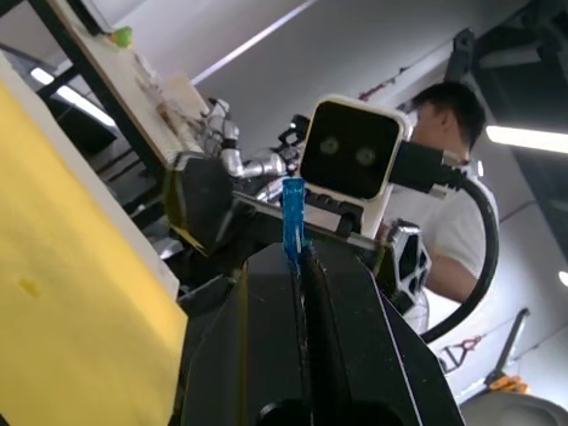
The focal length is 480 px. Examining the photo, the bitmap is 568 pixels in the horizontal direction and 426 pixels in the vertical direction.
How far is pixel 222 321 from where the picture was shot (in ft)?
0.23

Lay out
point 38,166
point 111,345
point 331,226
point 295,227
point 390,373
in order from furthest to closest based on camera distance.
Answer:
point 38,166, point 111,345, point 331,226, point 295,227, point 390,373

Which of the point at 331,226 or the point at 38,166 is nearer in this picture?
the point at 331,226

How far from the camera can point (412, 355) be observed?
68mm

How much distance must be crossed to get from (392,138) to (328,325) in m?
0.17

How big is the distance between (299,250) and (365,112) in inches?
5.74

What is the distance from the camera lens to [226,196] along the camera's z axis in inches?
8.22

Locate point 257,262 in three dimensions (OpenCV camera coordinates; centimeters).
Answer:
(-0.4, 0.8, 8.1)

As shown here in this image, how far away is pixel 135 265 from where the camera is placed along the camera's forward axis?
0.56m

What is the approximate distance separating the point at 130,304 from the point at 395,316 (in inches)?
17.24

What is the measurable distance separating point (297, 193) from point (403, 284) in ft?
0.37

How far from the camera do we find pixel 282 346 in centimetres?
6.4

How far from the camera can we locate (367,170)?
0.22 m

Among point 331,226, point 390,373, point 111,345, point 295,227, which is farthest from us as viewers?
point 111,345

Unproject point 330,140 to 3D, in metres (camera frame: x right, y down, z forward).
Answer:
(0.022, -0.034, 0.229)

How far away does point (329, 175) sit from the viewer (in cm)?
22.7

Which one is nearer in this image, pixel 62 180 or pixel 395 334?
pixel 395 334

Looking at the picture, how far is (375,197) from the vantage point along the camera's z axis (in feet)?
0.72

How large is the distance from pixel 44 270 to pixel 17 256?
0.03 metres

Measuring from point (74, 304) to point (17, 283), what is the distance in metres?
0.06

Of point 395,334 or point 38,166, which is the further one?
point 38,166

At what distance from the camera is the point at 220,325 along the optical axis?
0.230 ft

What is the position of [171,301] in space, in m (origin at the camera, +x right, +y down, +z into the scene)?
(-0.142, 0.113, 0.599)
